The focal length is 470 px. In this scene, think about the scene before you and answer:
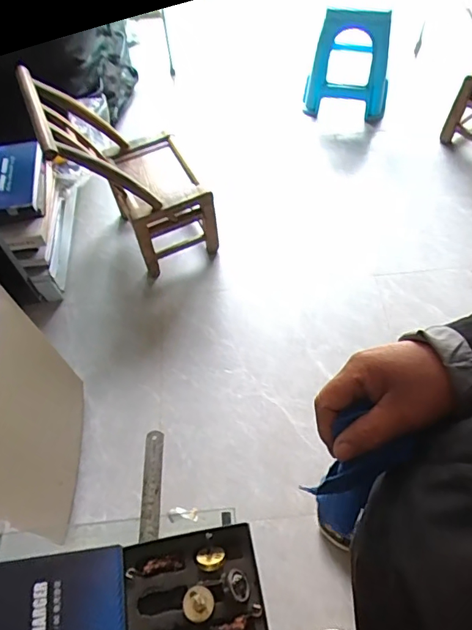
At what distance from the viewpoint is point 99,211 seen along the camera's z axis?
192.9 centimetres

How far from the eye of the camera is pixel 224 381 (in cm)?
159.9

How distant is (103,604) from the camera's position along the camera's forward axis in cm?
59.9

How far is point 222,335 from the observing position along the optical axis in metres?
1.690

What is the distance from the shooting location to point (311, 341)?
1.712 metres

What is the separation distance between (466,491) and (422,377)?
10.3 cm

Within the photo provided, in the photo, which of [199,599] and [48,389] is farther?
[48,389]

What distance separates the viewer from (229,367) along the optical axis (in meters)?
1.633

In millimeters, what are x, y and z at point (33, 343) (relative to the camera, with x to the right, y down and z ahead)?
(-513, 72, 1195)

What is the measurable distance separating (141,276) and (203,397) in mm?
565

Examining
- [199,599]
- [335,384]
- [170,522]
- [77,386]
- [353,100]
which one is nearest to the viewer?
[335,384]

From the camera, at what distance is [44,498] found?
116.5 centimetres

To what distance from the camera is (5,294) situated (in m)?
1.061

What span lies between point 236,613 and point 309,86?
83.15 inches

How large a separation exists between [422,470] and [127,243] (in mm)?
1666

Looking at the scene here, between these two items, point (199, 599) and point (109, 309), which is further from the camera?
point (109, 309)

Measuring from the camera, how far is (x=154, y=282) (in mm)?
1793

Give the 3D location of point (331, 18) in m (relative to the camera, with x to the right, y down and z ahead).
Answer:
(0.390, -1.216, 1.936)

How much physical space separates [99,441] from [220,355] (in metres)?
0.484

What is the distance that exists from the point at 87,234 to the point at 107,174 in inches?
22.36

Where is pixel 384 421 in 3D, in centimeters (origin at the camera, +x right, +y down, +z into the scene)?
(11.4, 8.2, 36.2)

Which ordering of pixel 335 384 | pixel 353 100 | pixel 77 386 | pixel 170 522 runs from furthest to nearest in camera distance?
pixel 353 100 > pixel 77 386 > pixel 170 522 > pixel 335 384
